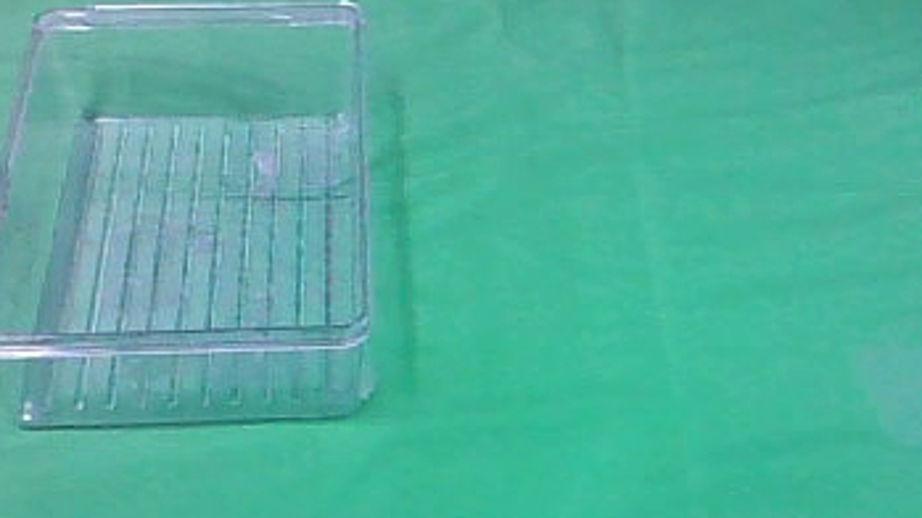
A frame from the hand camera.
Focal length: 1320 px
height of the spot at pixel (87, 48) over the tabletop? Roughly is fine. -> 25 millimetres.
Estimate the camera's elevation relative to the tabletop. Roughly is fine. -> 354 millimetres.
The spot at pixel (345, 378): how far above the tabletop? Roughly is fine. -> 21 millimetres.
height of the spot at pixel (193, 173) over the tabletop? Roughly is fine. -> 0 millimetres.
